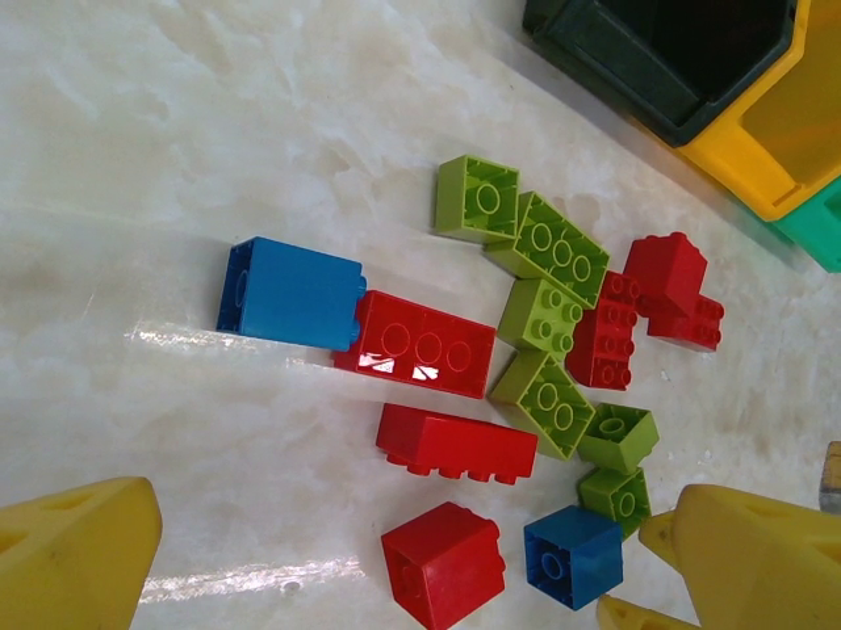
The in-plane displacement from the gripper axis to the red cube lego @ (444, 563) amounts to 1.2 cm to the right and 10.4 cm down.
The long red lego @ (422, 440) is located 10.5 cm from the end effector's fingertips.
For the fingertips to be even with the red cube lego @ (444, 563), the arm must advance 7.1 cm.
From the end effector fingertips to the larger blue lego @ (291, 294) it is 9.4 cm.
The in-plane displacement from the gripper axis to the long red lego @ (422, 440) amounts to 0.3 cm to the right and 5.6 cm down.
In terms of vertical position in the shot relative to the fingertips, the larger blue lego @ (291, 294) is further up.
